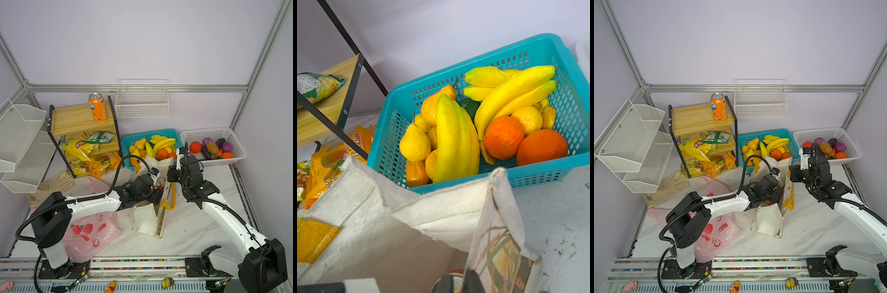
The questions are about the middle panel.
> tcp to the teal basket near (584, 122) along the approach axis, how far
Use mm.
193 mm.
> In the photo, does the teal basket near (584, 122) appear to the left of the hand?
No.
